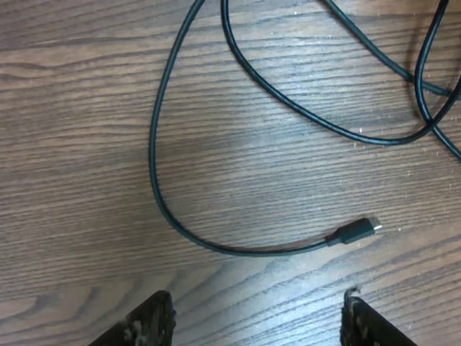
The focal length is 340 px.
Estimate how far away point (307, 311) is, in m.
0.26
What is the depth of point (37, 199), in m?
0.23
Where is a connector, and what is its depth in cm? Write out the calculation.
Location: (361, 228)
Opposite edges: (327, 241), (379, 222)
Size in the image = √((379 - 327)² + (241 - 222)²) = 55 px
True size ≈ 4.1 cm
Distance = focal length · true size / size in the image = 340 · 4.1 / 55 = 25.3 cm
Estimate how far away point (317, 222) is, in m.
0.25
